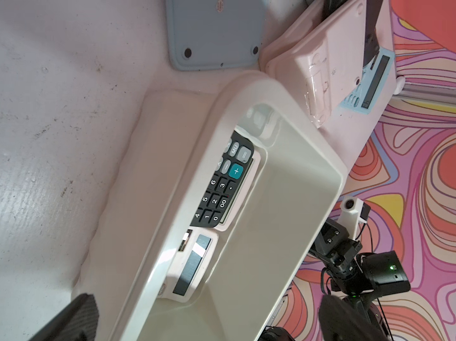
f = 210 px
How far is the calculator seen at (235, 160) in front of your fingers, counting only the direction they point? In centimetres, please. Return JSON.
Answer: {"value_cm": 18.9}
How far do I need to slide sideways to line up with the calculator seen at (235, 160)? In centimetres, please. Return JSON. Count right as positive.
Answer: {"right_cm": 2.1}
